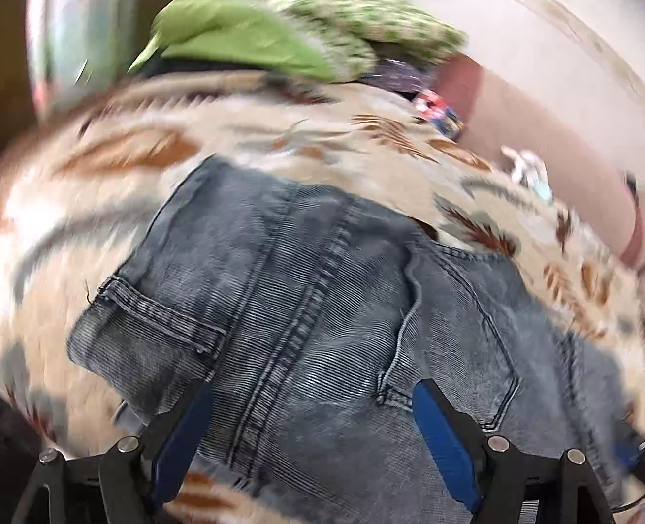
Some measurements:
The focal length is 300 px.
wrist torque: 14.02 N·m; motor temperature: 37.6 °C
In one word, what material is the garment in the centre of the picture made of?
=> Denim
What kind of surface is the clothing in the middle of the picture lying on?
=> A leaf-patterned blanket
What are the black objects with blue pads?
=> They are the fingers of grippers.
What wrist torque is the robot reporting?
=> The wrist torque is 14.02 N·m.
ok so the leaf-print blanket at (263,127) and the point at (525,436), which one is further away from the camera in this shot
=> The leaf-print blanket at (263,127).
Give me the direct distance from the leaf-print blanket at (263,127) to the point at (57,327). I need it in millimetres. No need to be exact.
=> 328mm.
